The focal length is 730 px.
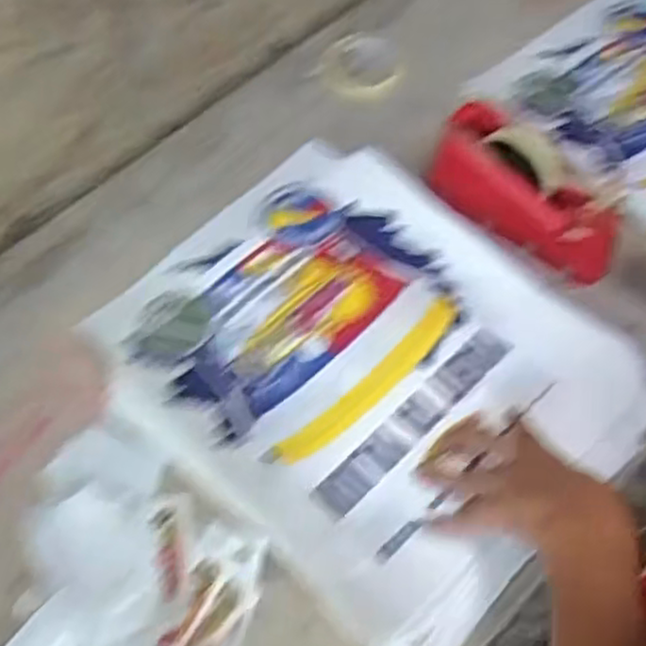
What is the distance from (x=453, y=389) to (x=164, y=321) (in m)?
0.284

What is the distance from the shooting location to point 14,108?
0.753 meters

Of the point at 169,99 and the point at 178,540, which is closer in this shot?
the point at 178,540

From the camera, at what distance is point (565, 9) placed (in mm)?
948

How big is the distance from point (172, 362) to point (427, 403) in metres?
0.241

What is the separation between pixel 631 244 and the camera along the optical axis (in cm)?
74.1

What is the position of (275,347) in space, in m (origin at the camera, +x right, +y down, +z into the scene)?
(-0.044, 0.023, 0.689)

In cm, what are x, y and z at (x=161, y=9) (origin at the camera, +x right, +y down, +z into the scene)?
(-17.4, -33.9, 80.0)

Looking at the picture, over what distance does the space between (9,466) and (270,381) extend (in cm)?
26.2

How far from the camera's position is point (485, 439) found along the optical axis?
59.4 cm

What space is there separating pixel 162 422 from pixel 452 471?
0.260 meters

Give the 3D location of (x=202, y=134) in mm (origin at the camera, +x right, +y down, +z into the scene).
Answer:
(-142, -222, 868)

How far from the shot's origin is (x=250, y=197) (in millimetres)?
778

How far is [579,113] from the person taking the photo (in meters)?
0.832

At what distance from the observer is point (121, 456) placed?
674 mm

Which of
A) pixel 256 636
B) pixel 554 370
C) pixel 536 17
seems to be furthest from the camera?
pixel 536 17

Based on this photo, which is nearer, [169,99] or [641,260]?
[641,260]

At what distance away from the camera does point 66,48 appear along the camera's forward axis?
747 mm

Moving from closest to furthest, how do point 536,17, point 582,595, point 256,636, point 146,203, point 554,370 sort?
1. point 582,595
2. point 256,636
3. point 554,370
4. point 146,203
5. point 536,17

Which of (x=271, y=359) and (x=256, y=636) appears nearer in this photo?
(x=256, y=636)

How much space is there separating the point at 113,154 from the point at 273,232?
252 millimetres

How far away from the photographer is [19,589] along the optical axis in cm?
64.8

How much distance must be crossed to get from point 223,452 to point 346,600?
161 millimetres
